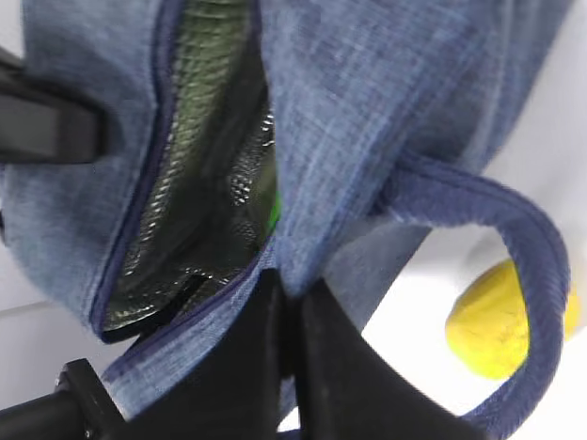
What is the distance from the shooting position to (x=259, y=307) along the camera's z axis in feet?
0.314

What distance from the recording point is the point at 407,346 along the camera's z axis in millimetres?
292

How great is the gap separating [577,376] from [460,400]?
0.065m

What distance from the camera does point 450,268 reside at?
26.8 cm

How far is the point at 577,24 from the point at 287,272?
0.204 metres

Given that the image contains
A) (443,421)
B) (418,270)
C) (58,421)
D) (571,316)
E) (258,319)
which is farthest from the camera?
(58,421)

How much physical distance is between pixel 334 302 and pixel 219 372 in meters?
0.032

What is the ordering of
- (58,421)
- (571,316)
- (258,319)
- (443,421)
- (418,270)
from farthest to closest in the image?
(58,421)
(418,270)
(571,316)
(258,319)
(443,421)

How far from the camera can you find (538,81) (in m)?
0.232

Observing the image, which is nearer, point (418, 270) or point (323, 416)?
point (323, 416)

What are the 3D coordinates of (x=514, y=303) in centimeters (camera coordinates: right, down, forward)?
(10.0, 3.7, 21.2)

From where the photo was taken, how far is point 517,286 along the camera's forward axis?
0.691 ft

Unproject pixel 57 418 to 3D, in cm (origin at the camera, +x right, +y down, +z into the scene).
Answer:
(-23.5, 19.8, 47.0)

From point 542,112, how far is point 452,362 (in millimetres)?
147

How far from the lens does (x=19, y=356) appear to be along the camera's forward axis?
956 mm

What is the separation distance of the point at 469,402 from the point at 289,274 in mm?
211

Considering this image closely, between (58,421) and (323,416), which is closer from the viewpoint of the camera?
(323,416)

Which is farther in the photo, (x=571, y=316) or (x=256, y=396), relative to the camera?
(x=571, y=316)

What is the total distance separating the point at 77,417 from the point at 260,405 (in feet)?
1.630

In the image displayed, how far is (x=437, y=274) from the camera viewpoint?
27.3 centimetres

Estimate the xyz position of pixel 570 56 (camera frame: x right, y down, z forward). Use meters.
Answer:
(0.133, -0.079, 0.221)

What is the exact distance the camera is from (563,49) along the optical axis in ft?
0.731

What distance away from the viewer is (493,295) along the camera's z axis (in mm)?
216
